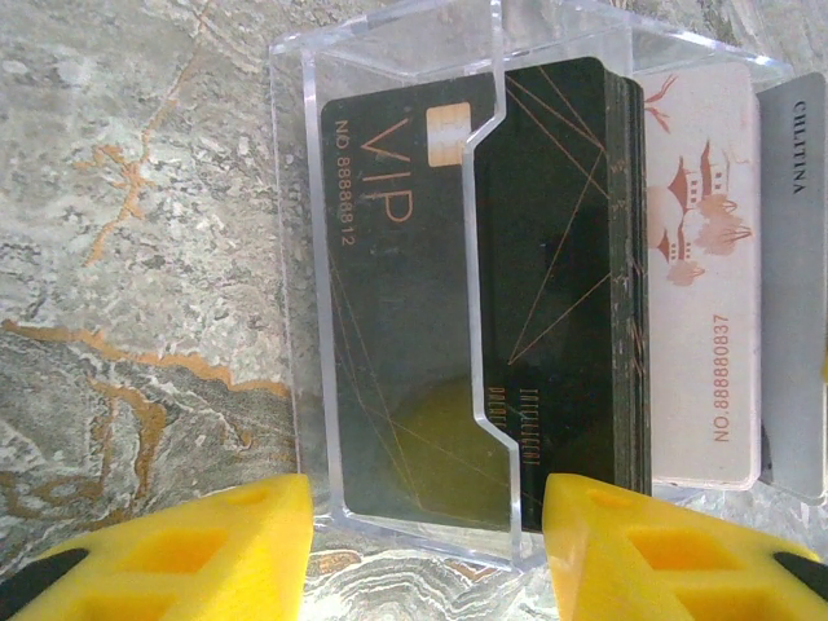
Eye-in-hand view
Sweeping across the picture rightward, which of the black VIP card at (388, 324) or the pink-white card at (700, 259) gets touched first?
the black VIP card
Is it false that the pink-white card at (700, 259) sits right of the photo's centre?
no
